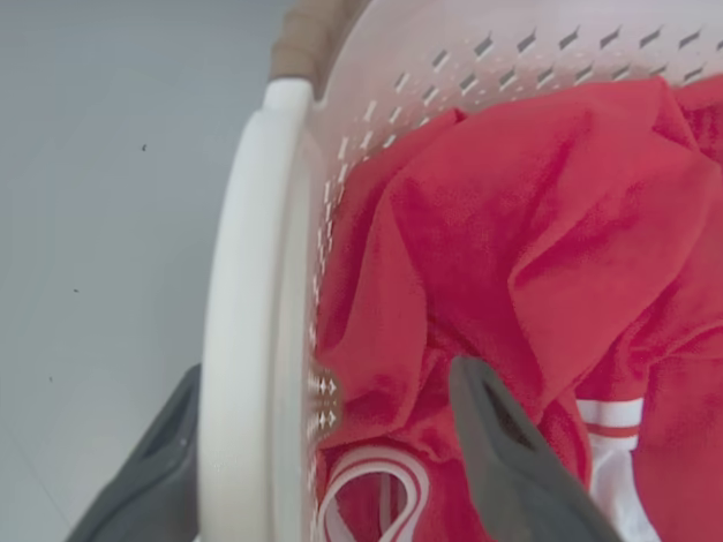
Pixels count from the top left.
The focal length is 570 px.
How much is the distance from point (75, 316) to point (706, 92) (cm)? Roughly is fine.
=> The 3D distance between point (75, 316) and point (706, 92) comes to 26 cm.
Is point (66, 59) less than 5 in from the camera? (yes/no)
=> No
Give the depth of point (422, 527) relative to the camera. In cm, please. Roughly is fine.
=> From the lens, point (422, 527) is about 15 cm away.
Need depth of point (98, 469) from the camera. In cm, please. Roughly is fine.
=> Along the camera's viewing axis, point (98, 469) is 22 cm out.
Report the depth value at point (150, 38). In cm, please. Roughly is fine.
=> From the lens, point (150, 38) is about 27 cm away.
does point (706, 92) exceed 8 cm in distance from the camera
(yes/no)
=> Yes
